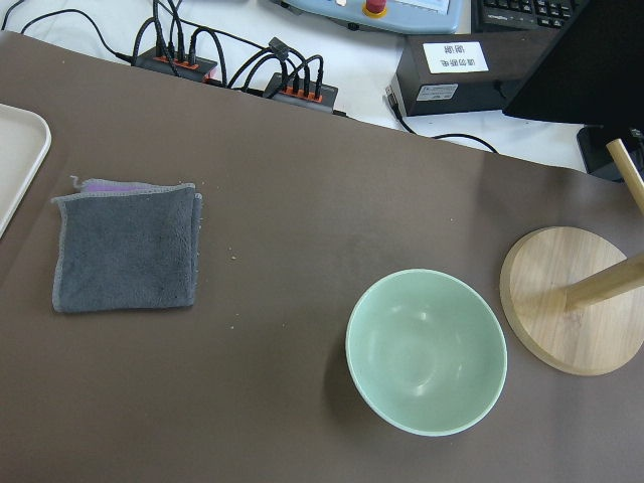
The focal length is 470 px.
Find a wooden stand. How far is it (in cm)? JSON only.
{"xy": [571, 289], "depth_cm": 45.2}
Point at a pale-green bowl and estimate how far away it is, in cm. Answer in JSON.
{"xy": [428, 354], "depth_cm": 42.3}
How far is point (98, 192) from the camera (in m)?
0.45
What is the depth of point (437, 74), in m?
0.60
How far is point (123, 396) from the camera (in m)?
0.40
